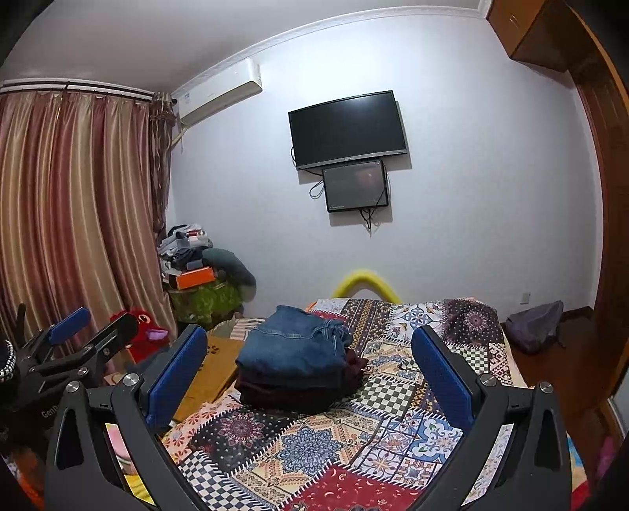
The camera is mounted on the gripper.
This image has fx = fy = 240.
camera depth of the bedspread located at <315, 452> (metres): 0.35
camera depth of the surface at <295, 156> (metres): 1.50
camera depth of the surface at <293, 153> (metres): 1.56
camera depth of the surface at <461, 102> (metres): 1.08
